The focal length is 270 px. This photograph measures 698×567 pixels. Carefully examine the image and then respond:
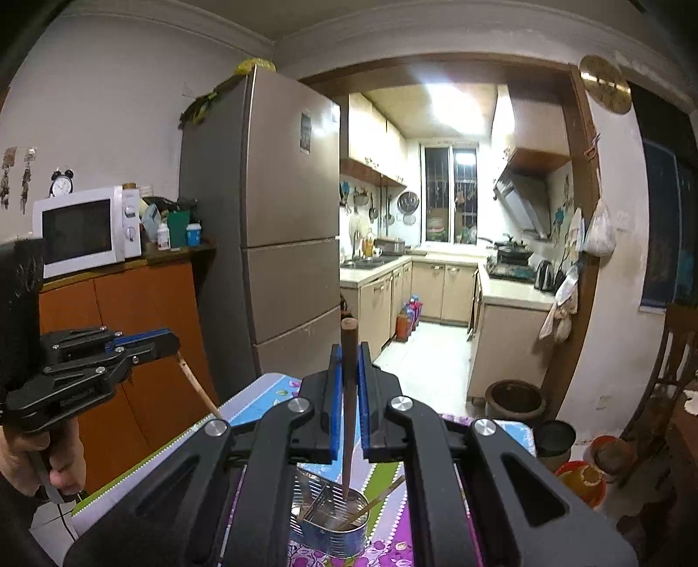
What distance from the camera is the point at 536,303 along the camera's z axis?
126.7 cm

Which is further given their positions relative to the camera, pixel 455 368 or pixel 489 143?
pixel 489 143

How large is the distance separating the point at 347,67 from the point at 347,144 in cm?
64.2

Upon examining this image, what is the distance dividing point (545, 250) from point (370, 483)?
2.039 metres

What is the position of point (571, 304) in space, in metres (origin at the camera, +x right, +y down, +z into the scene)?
(1.098, 0.078, 0.995)

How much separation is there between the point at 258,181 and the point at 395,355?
2.000 metres

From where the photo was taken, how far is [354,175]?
257.7 cm

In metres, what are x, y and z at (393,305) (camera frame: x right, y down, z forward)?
(0.412, 0.167, 2.530)

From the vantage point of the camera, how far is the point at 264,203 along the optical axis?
867 mm

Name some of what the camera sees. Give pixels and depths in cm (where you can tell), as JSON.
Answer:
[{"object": "microwave", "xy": [85, 229]}, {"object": "dark wooden chopstick", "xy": [348, 406]}, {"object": "orange cabinet", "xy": [130, 328], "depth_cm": 67.5}, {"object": "clay jar", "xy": [515, 399], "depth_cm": 130.0}, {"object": "lighter chopstick", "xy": [371, 504]}]

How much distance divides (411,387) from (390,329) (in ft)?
2.365

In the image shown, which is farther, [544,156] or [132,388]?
[544,156]

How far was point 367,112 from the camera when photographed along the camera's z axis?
1978 millimetres

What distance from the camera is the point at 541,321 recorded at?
126.4 cm

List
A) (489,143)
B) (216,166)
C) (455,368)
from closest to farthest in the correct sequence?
(216,166), (455,368), (489,143)

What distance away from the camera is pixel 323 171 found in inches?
44.18

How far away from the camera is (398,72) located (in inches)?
44.28

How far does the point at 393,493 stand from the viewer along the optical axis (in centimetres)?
37.8
